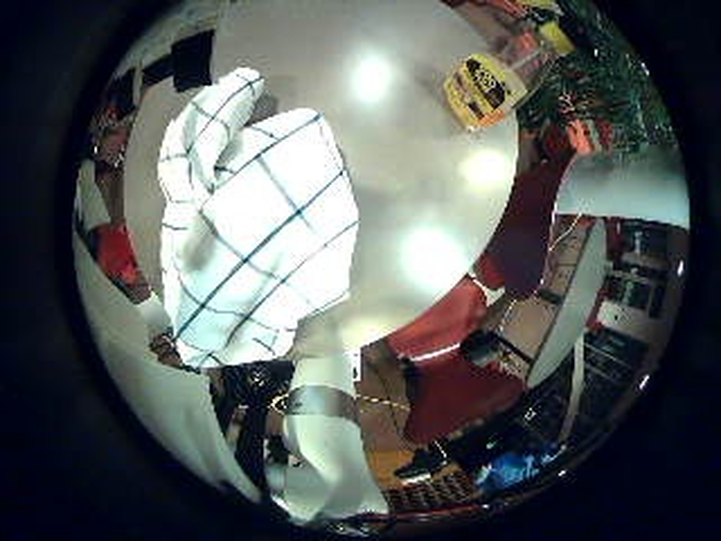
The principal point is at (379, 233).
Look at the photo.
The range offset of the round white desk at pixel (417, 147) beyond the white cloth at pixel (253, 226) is 104 millimeters.
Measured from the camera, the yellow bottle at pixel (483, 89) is 149 millimeters away.
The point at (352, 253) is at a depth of 203 millimeters.
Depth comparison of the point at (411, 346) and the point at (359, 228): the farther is the point at (411, 346).
